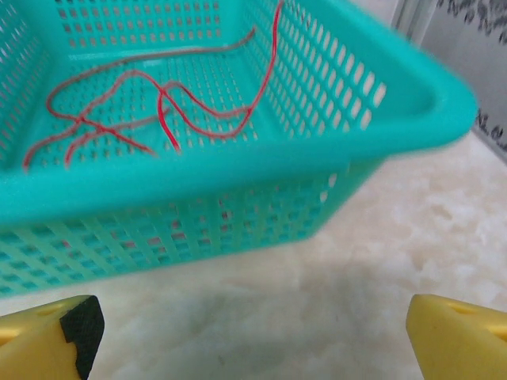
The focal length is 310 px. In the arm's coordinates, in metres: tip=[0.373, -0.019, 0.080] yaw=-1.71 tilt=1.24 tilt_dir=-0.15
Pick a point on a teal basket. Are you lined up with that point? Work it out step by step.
Teal basket: at (354, 98)
Where the gripper would land if it went straight down: (254, 375)
Offset right in the image ≈ 0.053 m
Offset up in the image ≈ 0.106 m
Image right, in the arm's axes = (cos(yaw), sin(yaw)) = (cos(-1.71), sin(-1.71)) = (-0.139, -0.990)
Image up, in the arm's axes = (-sin(yaw), cos(yaw)) = (0.990, -0.139)
Move = offset right * image right + offset up * image up = 0.053 * (-0.139, -0.990) + 0.106 * (0.990, -0.139) = (0.098, -0.067) m
Goal = tip + move = (0.373, -0.019) + (0.098, -0.067) = (0.471, -0.086) m
Length of the move = sqrt(0.098^2 + (-0.067)^2) = 0.119 m
Lined up (within 0.02 m)? 0.119 >= 0.02, so no
